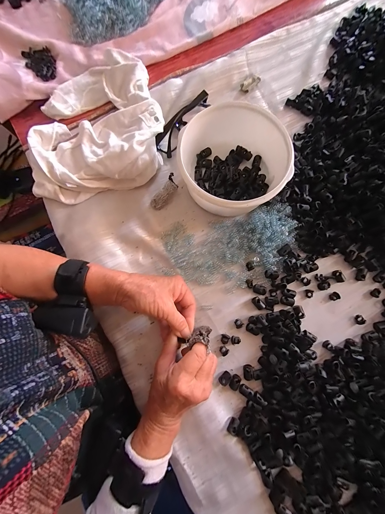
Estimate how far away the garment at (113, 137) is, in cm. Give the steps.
Edge pixels: (106, 50), (106, 190)
Real size ≈ 23.8 cm
Size in the image = 190 − 50 = 140 px
Focal length ≈ 200 px
Depth = focal length × real size ÷ size in the image = 200 × 23.8 ÷ 140 = 34.0 cm
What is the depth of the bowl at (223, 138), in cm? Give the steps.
Edge pixels: (176, 159), (294, 159)
Real size ≈ 18.3 cm
Size in the image = 294 − 176 = 118 px
Depth = focal length × real size ÷ size in the image = 200 × 18.3 ÷ 118 = 31.0 cm
